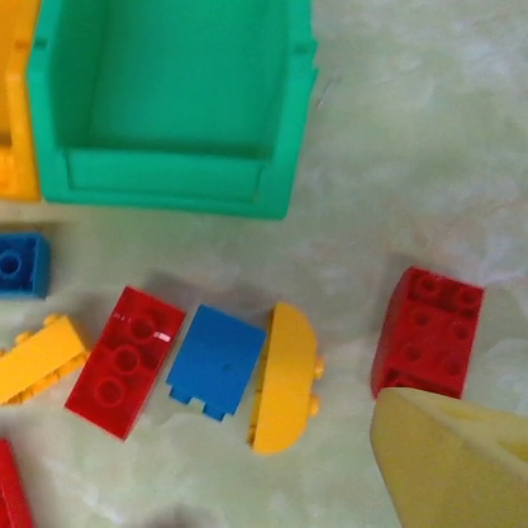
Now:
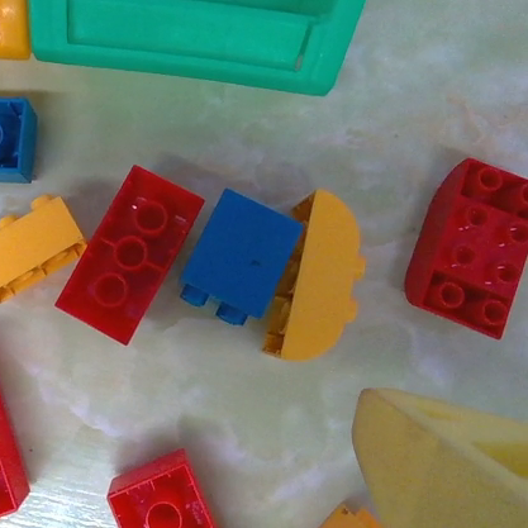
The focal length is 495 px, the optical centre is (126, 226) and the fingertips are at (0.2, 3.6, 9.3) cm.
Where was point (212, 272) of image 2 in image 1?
[191, 376]
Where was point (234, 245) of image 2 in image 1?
[209, 352]
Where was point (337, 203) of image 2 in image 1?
[294, 313]
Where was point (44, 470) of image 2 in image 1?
out of view
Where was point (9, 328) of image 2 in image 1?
[28, 426]
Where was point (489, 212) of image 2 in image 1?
[433, 313]
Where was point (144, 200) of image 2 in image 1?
[136, 315]
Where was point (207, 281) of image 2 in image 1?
[188, 384]
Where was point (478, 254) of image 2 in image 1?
[424, 352]
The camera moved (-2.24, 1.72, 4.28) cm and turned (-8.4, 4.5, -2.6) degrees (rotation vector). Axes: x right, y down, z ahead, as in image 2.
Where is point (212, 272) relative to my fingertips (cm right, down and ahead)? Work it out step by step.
Same point in image 1: (191, 376)
Lens distortion: small
Without the rotation = (191, 376) rotated by (8.4, -4.5, 2.6) degrees = (145, 301)
Parallax in x = 145 - 212 = -67 px
Pixels from centre = 145 - 126 = 19 px
Depth = (focal length × move right - pixels from centre × move ahead) / parallax = (495 × (-2.24) - 19 × 4.28) / (-67) = (-1108.8 - 81.32) / (-67) = -1190.12 / (-67) = 17.8 cm
Right of the camera = (x - centre x) × depth / focal length = (212 - 126) × 17.8 / 495 = 3.1 cm
Down from the camera = (y - centre y) × depth / focal length = (272 - 226) × 17.8 / 495 = 1.7 cm
From the fingertips = (right, down, depth) - fingertips = (3.1, 1.7, 17.8) - (0.2, 3.6, 9.3) = (2.9, -1.9, 8.5) cm
Would closing now pinch that exact spot? no
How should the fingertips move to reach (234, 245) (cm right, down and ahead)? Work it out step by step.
Same point in image 1: (209, 352)
Lens distortion: small
Without the rotation = (209, 352) rotated by (8.4, -4.5, 2.6) degrees = (164, 279)
Parallax in x = 164 - 234 = -70 px
Pixels from centre = 164 - 126 = 38 px
Depth = (focal length × move right - pixels from centre × move ahead) / parallax = (495 × (-2.24) - 38 × 4.28) / (-70) = (-1108.8 - 162.64) / (-70) = -1271.44 / (-70) = 18.2 cm
Right of the camera = (x - centre x) × depth / focal length = (234 - 126) × 18.2 / 495 = 4.0 cm
Down from the camera = (y - centre y) × depth / focal length = (245 - 226) × 18.2 / 495 = 0.7 cm
From the fingertips = (right, down, depth) - fingertips = (4.0, 0.7, 18.2) - (0.2, 3.6, 9.3) = (3.8, -2.9, 8.9) cm
Would closing now pinch that exact spot? no
